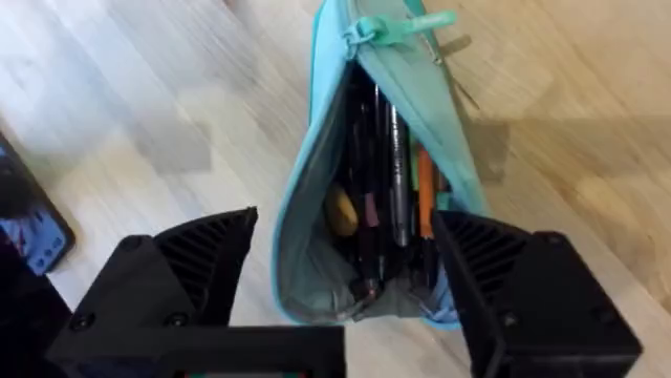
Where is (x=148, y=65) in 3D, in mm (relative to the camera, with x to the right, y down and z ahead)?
(-172, -106, 344)

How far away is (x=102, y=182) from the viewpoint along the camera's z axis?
0.39 metres

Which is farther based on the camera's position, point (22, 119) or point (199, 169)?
point (22, 119)

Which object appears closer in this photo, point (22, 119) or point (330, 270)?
point (330, 270)

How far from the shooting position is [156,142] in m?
0.35

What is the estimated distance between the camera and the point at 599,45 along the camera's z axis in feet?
0.77

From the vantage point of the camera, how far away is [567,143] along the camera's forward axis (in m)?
0.25

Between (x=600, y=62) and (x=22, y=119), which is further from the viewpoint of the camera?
(x=22, y=119)

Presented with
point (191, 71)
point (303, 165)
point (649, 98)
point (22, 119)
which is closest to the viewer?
point (303, 165)

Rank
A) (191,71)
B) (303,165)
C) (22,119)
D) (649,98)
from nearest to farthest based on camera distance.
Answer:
(303,165) < (649,98) < (191,71) < (22,119)

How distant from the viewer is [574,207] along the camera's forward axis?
25.3cm

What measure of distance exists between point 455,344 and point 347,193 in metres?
0.14

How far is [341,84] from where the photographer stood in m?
0.22

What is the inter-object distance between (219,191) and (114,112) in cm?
13.4

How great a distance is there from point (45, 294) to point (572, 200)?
1.734 feet

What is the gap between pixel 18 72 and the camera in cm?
40.0

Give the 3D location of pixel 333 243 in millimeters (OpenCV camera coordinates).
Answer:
(-4, 43, 278)

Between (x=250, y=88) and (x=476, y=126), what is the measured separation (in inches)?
7.06

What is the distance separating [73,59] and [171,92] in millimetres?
120

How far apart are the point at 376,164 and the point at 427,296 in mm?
93

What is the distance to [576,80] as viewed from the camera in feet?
0.79

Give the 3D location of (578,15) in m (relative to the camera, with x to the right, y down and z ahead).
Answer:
(0.145, -0.103, 0.233)

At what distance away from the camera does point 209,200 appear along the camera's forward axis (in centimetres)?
34.5
